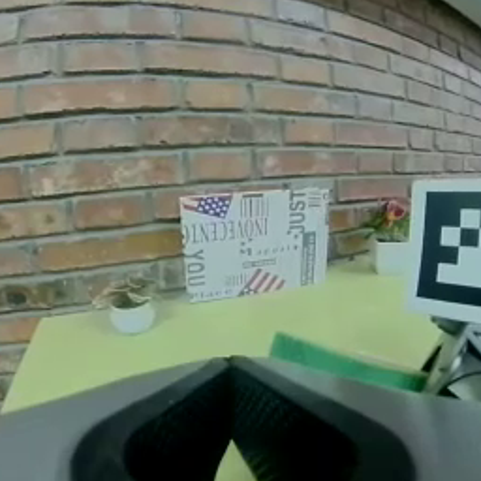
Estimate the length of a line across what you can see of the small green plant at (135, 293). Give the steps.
True size: about 6.6 cm
Edge pixels: (102, 293), (153, 293)
Size in the image = 153 - 102 = 51 px
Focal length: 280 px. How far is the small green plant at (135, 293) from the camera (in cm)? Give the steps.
Distance = focal length * true size / size in the image = 280 * 6.6 / 51 = 36.2 cm
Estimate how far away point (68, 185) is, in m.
0.390
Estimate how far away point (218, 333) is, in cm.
36.3
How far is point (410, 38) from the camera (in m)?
0.565
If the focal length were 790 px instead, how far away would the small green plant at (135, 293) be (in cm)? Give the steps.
Distance = focal length * true size / size in the image = 790 * 6.6 / 51 = 102.2 cm
